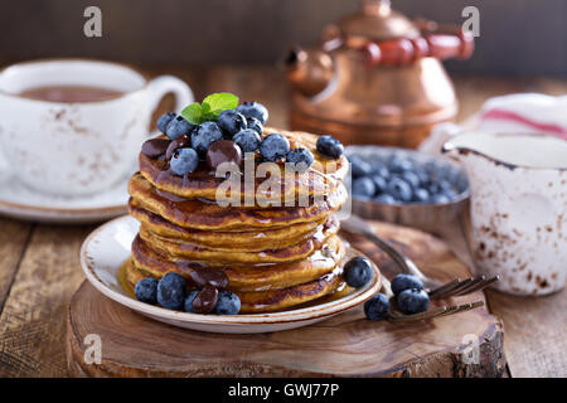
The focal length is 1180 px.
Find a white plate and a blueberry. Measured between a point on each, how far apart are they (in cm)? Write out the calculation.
White plate: pixel (116, 253), depth ≈ 63.5 cm
Blueberry: pixel (171, 291), depth ≈ 57.3 cm
Offset in the image plane ≈ 3.9 cm
Depth offset = 63.5 − 57.3 = 6.2 cm
Distance = √(offset in the image plane² + depth offset²) = √(3.9² + 6.2²) = 7.3 cm
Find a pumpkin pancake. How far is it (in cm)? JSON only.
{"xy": [227, 214], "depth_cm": 57.0}
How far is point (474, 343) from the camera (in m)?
0.586
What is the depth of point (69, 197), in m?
0.762
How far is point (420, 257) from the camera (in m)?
0.693
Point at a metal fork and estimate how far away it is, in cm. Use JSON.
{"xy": [412, 268], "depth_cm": 66.2}
